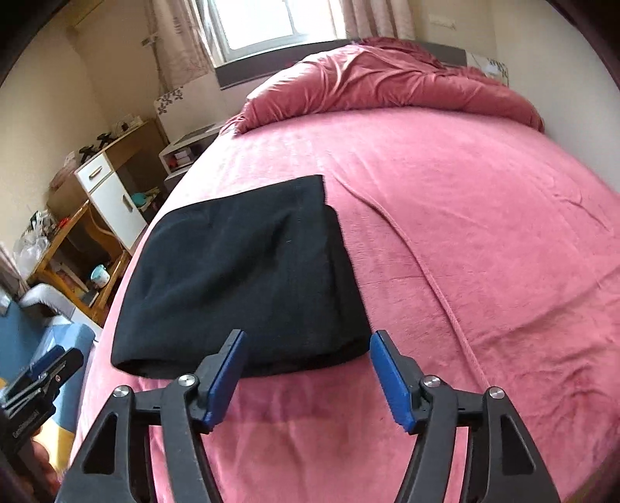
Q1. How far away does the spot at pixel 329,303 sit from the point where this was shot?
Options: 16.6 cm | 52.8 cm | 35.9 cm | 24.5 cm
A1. 16.6 cm

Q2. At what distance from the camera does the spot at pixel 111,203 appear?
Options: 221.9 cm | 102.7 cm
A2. 102.7 cm

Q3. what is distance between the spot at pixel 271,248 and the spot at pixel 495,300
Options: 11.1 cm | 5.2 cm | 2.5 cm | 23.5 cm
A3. 23.5 cm

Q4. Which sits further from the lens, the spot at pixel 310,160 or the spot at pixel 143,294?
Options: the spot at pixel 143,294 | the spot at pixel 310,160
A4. the spot at pixel 310,160

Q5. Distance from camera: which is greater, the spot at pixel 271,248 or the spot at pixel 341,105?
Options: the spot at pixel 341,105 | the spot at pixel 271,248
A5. the spot at pixel 341,105

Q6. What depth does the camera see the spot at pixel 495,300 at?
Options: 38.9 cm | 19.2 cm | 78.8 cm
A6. 19.2 cm

